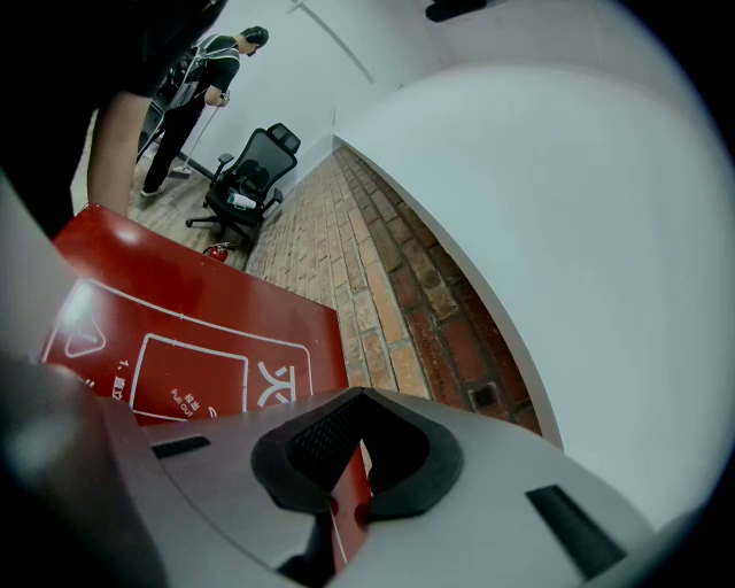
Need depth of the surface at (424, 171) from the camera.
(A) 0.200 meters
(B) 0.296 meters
B
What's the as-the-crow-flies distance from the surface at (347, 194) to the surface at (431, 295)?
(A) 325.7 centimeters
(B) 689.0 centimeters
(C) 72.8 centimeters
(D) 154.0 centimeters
C
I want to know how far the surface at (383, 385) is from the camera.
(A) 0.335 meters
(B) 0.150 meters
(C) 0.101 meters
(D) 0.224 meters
A
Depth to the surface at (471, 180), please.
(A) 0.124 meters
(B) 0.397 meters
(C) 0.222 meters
C
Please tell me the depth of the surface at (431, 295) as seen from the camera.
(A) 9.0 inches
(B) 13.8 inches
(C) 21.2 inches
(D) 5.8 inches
B
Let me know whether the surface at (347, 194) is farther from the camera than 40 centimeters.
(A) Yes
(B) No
A
